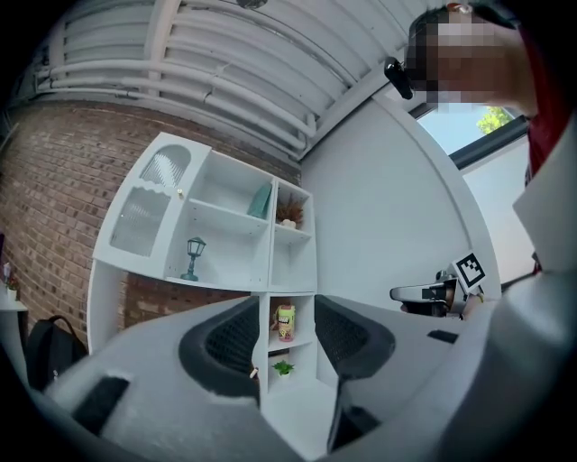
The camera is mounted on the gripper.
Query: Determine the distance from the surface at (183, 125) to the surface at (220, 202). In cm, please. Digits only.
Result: 92.5
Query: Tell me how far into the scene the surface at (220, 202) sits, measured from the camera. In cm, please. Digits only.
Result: 80.2
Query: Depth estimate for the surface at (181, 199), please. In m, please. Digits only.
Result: 0.456
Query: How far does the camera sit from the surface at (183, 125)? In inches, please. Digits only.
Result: 33.9
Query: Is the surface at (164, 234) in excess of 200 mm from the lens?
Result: Yes.
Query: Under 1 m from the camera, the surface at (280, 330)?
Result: Yes.
